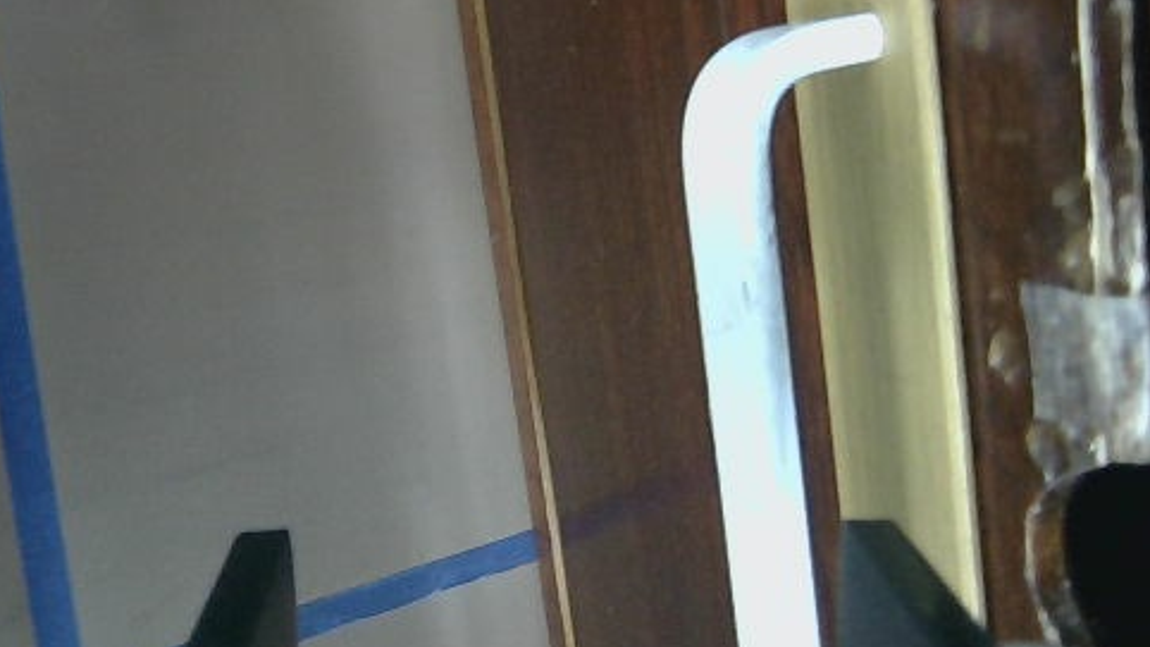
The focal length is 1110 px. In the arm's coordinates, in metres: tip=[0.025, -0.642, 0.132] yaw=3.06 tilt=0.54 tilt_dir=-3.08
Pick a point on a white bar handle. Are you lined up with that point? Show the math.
White bar handle: pixel (757, 313)
Spot straight below the gripper: (236, 375)
Error right in the picture ≈ 0.031 m
Error up in the picture ≈ 0.036 m
Picture right, in the arm's axes = (cos(yaw), sin(yaw)) = (cos(3.06), sin(3.06)) = (-0.997, 0.082)
Picture up, in the arm's axes = (-sin(yaw), cos(yaw)) = (-0.082, -0.997)
Move = error right * picture right + error up * picture up = 0.031 * (-0.997, 0.082) + 0.036 * (-0.082, -0.997) = (-0.034, -0.033) m
New position = tip + move = (0.025, -0.642) + (-0.034, -0.033) = (-0.009, -0.675) m
Distance to move = sqrt((-0.034)^2 + (-0.033)^2) = 0.047 m
Lined up (within 0.02 m)? 0.047 >= 0.02, so no
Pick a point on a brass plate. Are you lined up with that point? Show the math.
Brass plate: pixel (876, 194)
Spot straight below the gripper: (236, 375)
Error right in the picture ≈ 0.055 m
Error up in the picture ≈ 0.053 m
Picture right, in the arm's axes = (cos(yaw), sin(yaw)) = (cos(3.06), sin(3.06)) = (-0.997, 0.082)
Picture up, in the arm's axes = (-sin(yaw), cos(yaw)) = (-0.082, -0.997)
Move = error right * picture right + error up * picture up = 0.055 * (-0.997, 0.082) + 0.053 * (-0.082, -0.997) = (-0.059, -0.048) m
New position = tip + move = (0.025, -0.642) + (-0.059, -0.048) = (-0.034, -0.690) m
Distance to move = sqrt((-0.059)^2 + (-0.048)^2) = 0.076 m
Lined up (within 0.02 m)? 0.076 >= 0.02, so no
